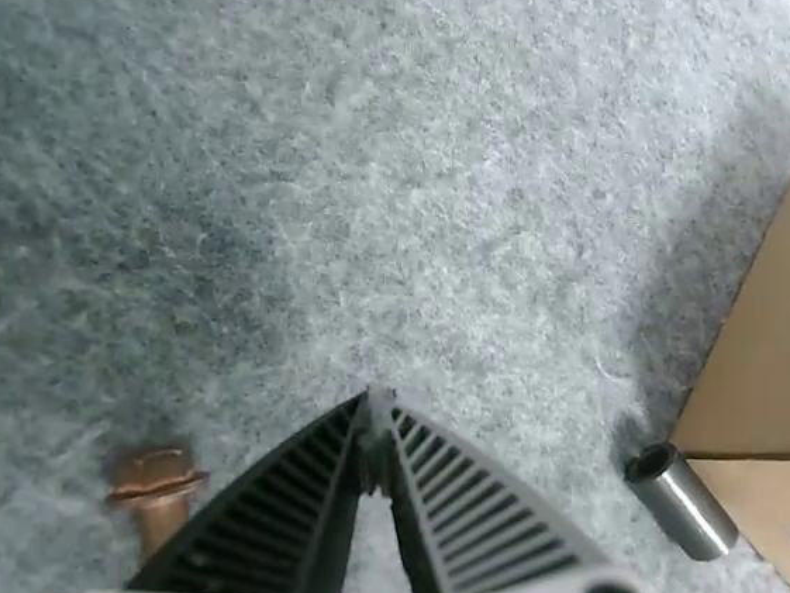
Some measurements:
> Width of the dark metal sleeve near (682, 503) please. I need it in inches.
roughly 0.7 in
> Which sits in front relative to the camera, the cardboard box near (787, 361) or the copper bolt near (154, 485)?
Closer: the copper bolt
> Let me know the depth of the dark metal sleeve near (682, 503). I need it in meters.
Looks like 0.190 m.
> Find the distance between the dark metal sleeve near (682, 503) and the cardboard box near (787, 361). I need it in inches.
Roughly 2.1 in in a straight line.
